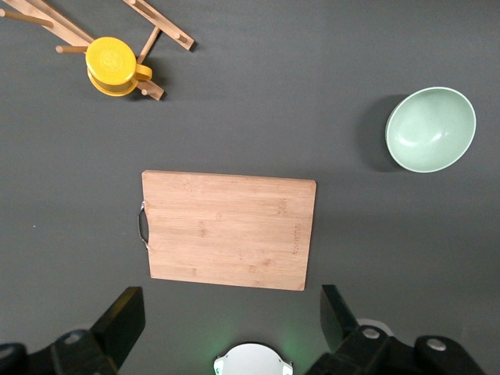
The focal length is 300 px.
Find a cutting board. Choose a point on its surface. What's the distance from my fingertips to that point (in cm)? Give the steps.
Where the fingertips would meet: at (233, 305), depth: about 16.4 cm
Cutting board: at (223, 230), depth: about 60.2 cm
Ahead = object depth - fingertip depth = 60.2 - 16.4 = 43.8 cm
Right of the fingertips: about -4.8 cm
Down from the fingertips: about 1.6 cm
Straight-line distance = sqrt(ahead^2 + right^2 + down^2) = sqrt(43.8^2 + (-4.8)^2 + 1.6^2) = 44.1 cm
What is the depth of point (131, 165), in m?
0.587
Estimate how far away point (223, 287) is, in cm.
65.7
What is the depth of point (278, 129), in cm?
54.4
